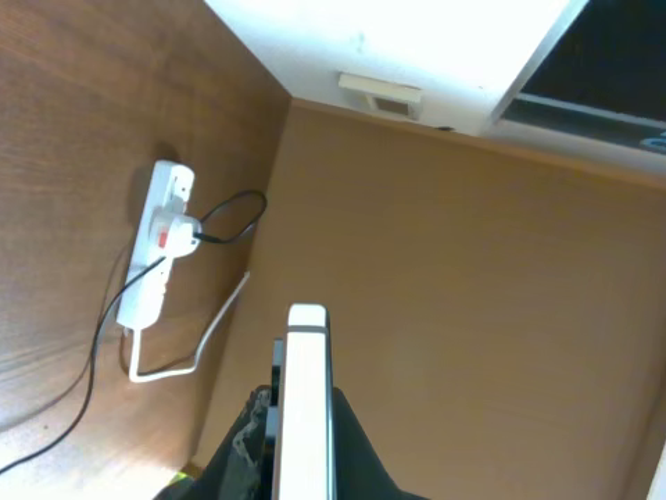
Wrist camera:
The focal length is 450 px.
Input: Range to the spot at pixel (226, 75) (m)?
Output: about 0.620 metres
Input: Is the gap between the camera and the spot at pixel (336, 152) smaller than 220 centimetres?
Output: yes
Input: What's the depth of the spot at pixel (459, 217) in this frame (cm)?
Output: about 84.8 centimetres
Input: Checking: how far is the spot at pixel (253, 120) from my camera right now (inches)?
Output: about 29.6 inches
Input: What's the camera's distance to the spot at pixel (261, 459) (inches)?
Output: about 2.6 inches
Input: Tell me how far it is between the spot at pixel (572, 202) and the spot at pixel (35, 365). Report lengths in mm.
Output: about 836 millimetres
